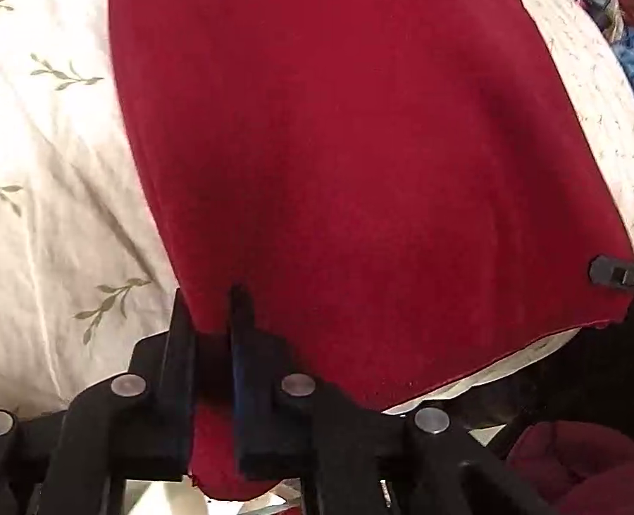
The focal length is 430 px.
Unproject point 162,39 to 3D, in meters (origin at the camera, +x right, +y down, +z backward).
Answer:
(-0.051, -0.074, -0.127)

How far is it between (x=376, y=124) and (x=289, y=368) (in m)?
0.111

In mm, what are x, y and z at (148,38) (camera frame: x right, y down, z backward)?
(-55, -74, -125)

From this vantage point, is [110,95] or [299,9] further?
[299,9]

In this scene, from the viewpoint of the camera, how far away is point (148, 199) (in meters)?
0.120

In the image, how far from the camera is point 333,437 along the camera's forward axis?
73mm

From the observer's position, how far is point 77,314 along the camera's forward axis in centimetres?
11.2

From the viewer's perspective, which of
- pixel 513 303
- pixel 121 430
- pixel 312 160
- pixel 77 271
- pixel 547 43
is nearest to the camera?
pixel 121 430

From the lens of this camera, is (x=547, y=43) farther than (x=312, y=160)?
Yes

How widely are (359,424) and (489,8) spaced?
303 mm

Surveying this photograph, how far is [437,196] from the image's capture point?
0.174 m

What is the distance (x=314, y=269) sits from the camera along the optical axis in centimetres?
14.0

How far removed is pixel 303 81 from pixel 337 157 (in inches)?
1.28

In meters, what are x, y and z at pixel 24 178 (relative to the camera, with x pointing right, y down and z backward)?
(-0.086, -0.022, -0.106)

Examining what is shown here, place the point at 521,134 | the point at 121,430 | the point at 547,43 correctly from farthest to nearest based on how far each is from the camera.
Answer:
the point at 547,43
the point at 521,134
the point at 121,430

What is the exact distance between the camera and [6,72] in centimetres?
10.5

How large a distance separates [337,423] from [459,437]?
0.024 meters

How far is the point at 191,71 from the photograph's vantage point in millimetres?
130

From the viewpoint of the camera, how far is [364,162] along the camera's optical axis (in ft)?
0.521

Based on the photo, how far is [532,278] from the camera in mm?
203

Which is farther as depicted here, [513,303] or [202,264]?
[513,303]

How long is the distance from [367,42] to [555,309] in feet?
0.546

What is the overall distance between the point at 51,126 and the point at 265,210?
73 mm
